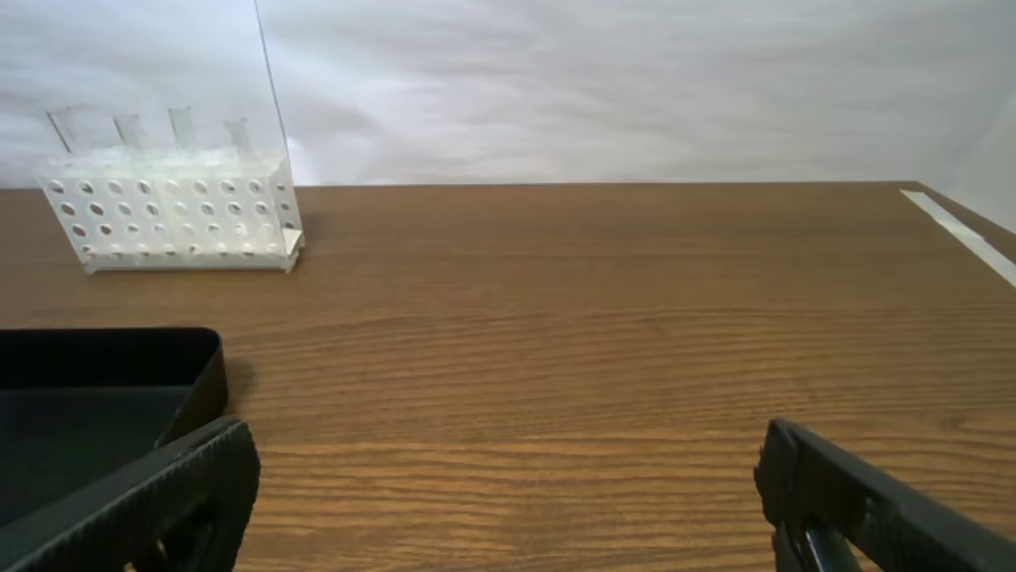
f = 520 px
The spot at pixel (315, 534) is 0.0 cm above the table.
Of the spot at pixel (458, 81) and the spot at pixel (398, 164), the spot at pixel (458, 81) is higher.
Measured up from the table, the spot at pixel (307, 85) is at 11.3 cm.
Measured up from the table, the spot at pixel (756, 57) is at 14.6 cm.
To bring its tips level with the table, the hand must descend 17.0 cm.
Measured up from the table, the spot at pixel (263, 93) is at 10.5 cm.
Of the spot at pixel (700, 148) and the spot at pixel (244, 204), the spot at pixel (700, 148) is lower.
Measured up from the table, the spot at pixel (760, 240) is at 0.0 cm.
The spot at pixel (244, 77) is 12.1 cm above the table.
